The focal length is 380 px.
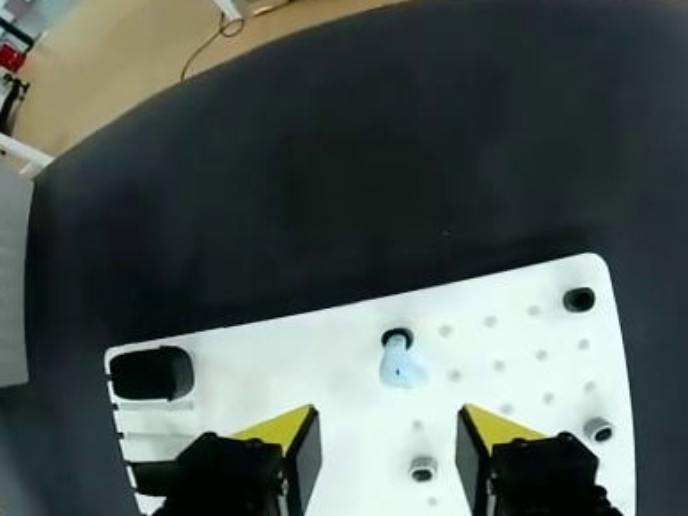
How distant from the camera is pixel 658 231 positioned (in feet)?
0.444

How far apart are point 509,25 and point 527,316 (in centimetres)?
17.2

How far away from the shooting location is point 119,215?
0.243 m

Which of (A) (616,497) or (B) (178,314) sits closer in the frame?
(A) (616,497)

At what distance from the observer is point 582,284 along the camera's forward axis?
140mm

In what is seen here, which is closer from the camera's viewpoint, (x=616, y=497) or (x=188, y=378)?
(x=616, y=497)

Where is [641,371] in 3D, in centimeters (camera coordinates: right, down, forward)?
(13.6, 5.3, 12.8)

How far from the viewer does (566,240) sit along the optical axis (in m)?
0.151

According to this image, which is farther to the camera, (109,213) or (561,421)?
(109,213)

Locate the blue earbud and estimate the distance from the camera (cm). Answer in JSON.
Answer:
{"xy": [401, 369], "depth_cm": 12.6}

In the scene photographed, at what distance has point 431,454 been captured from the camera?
0.147m

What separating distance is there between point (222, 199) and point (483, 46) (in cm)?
17.5

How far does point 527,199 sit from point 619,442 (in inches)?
4.92

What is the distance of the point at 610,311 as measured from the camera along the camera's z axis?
5.28 inches

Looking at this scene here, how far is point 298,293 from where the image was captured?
0.187m

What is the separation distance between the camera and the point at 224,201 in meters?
0.212

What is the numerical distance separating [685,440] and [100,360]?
0.370 m

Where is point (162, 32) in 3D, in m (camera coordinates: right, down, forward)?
(-0.970, -1.139, 1.499)
